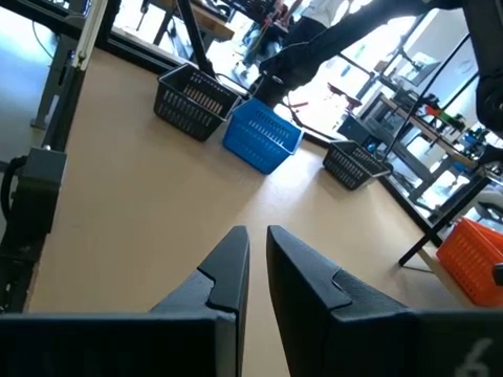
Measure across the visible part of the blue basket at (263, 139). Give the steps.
True span ≈ 10.0 cm
Opposite edges: (231, 117), (288, 155)
Span in pixels = √((288 - 231)² + (155 - 117)²) = 69 px
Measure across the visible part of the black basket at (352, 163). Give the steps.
True span ≈ 10.7 cm
Opposite edges: (328, 149), (372, 180)
Span in pixels = √((372 - 328)² + (180 - 149)²) = 54 px
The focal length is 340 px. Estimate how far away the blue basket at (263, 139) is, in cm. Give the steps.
Depth = focal length × true span / span in pixels = 340 × 10.0 / 69 = 49.3 cm
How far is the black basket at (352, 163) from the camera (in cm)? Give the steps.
Depth = focal length × true span / span in pixels = 340 × 10.7 / 54 = 67.4 cm
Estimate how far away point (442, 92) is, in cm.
361.7
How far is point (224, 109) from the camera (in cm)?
61.1
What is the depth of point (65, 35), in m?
0.52
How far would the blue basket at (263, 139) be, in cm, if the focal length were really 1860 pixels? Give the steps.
Depth = focal length × true span / span in pixels = 1860 × 10.0 / 69 = 269.6 cm
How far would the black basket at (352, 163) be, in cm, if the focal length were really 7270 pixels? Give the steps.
Depth = focal length × true span / span in pixels = 7270 × 10.7 / 54 = 1440.5 cm
